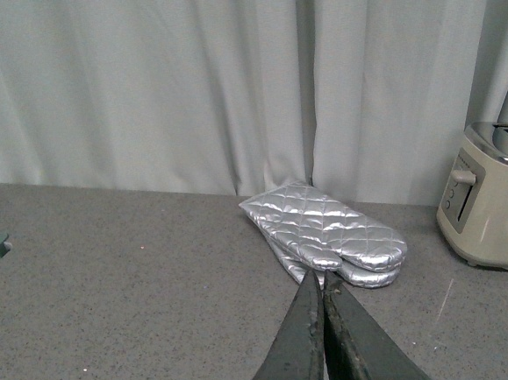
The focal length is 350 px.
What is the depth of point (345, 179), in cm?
66.4
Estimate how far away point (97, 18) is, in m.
0.54
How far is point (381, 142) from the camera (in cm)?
62.9
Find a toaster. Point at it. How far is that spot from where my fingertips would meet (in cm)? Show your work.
Where the fingertips would meet: pixel (315, 278), depth ≈ 10.2 cm
Toaster: pixel (500, 206), depth ≈ 46.6 cm
Ahead = object depth - fingertip depth = 46.6 - 10.2 = 36.4 cm
Right of the fingertips ≈ 28.5 cm
Down from the fingertips ≈ -3.1 cm
Total distance = √(ahead² + right² + down²) = √(36.4² + 28.5² + (-3.1)²) = 46.3 cm
